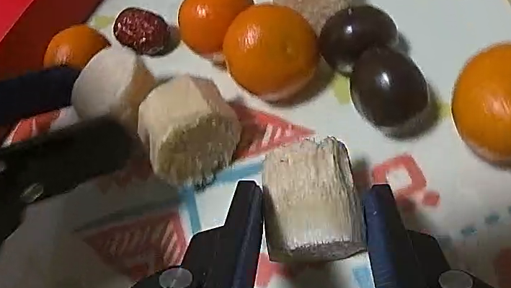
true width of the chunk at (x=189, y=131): 1.2 inches
